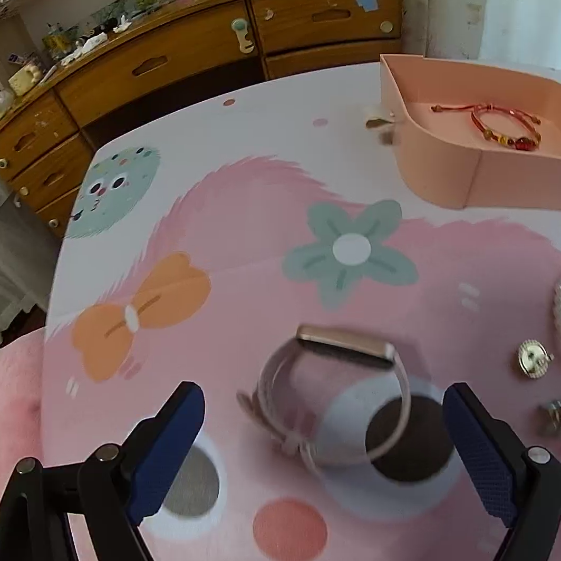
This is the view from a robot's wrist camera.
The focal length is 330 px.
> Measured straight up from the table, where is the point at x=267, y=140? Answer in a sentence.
Its height is 0.0 cm.
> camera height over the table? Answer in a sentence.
The camera is at 14.9 cm.
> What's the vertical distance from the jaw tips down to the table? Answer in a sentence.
The drop is 1.8 cm.
